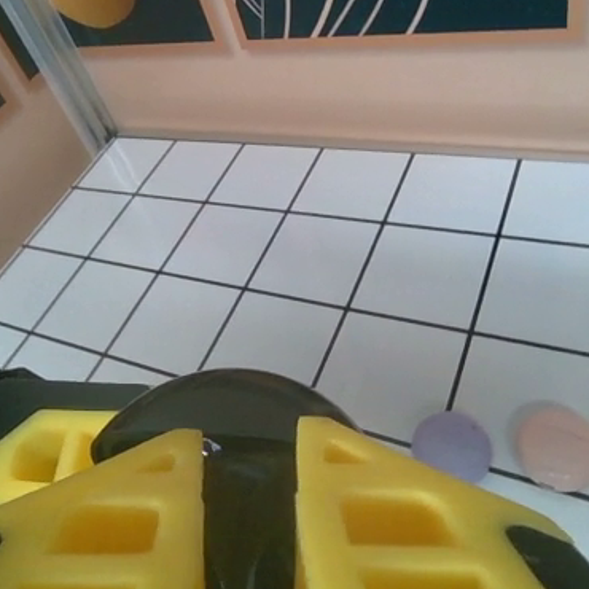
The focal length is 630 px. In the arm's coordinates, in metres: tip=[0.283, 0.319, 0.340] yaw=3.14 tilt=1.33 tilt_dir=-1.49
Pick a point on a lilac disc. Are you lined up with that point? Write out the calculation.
Lilac disc: at (449, 440)
Where the gripper would land if it went straight down: (249, 463)
Offset right in the picture ≈ 0.037 m
Offset up in the picture ≈ 0.166 m
Picture right, in the arm's axes = (cos(yaw), sin(yaw)) = (cos(3.14), sin(3.14)) = (-1.000, 0.002)
Picture up, in the arm's axes = (-sin(yaw), cos(yaw)) = (-0.002, -1.000)
Move = offset right × picture right + offset up × picture up = 0.037 × (-1.000, 0.002) + 0.166 × (-0.002, -1.000) = (-0.037, -0.166) m
Goal = tip + move = (0.283, 0.319) + (-0.037, -0.166) = (0.246, 0.153) m
Distance to move = √((-0.037)² + (-0.166)²) = 0.170 m
Lined up (within 0.02 m)? 0.170 ≥ 0.02, so no
